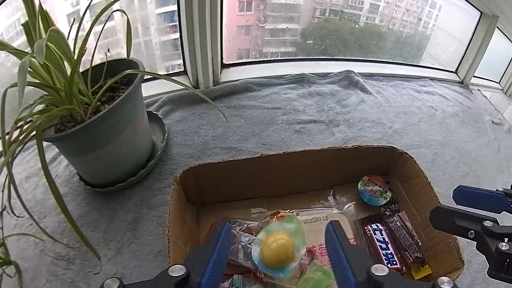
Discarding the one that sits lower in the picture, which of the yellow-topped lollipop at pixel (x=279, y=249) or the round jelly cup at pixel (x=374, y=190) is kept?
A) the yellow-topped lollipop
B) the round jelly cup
B) the round jelly cup

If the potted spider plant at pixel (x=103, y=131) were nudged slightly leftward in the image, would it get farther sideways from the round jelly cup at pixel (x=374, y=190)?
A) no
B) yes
B) yes

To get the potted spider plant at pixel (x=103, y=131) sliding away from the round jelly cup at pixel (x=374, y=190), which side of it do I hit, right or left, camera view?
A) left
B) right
B) right

